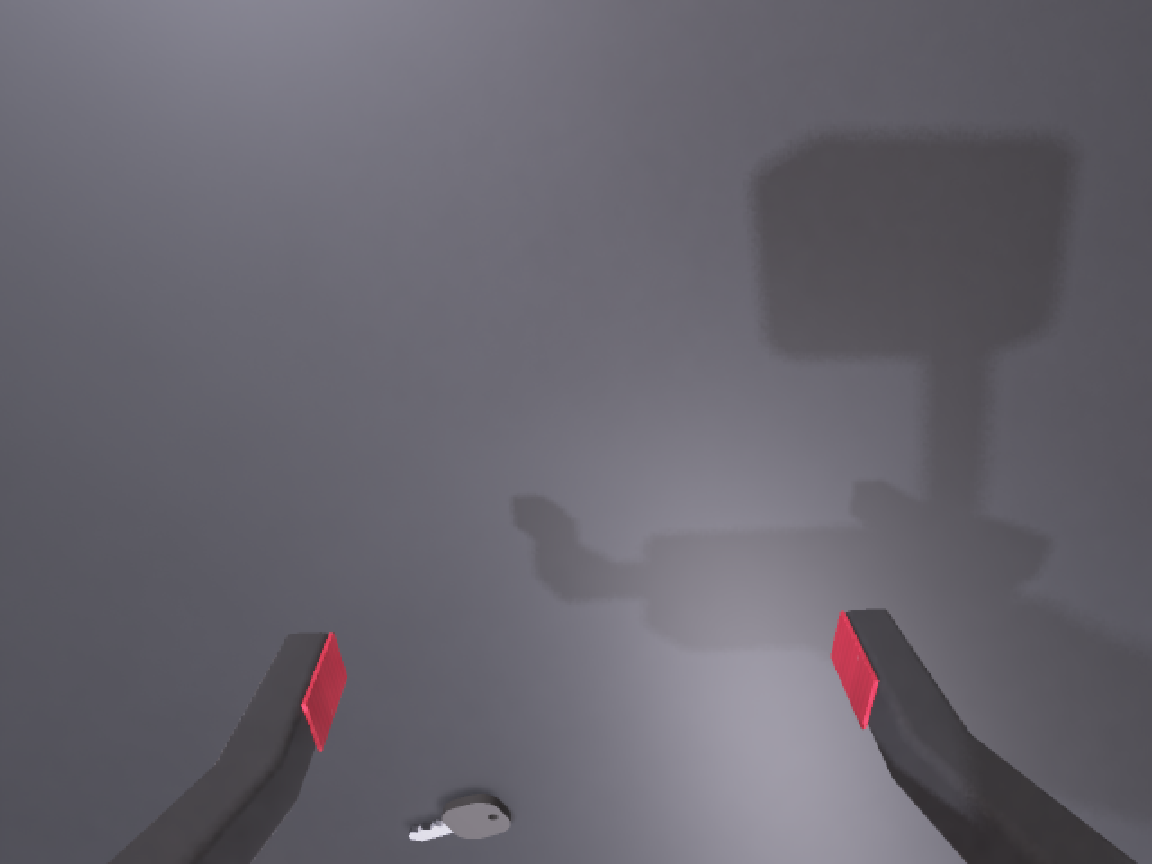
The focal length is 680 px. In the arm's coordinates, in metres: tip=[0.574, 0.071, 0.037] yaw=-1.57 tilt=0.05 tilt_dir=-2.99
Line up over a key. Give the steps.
Key: pixel (467, 819)
Going straight down, the gripper lands at: (576, 417)
Offset right in the image ≈ -0.051 m
Offset up in the image ≈ -0.186 m
Image right, in the arm's axes = (cos(yaw), sin(yaw)) = (cos(-1.57), sin(-1.57)) = (0.001, -1.000)
Image up, in the arm's axes = (-sin(yaw), cos(yaw)) = (1.000, 0.001)
Move = offset right × image right + offset up × image up = -0.051 × (0.001, -1.000) + (-0.186) × (1.000, 0.001) = (-0.186, 0.051) m
Goal = tip + move = (0.574, 0.071) + (-0.186, 0.051) = (0.388, 0.122) m
Length of the move = √((-0.186)² + 0.051²) = 0.193 m
Lined up before moving (within 0.02 m)? 0.193 ≥ 0.02, so no
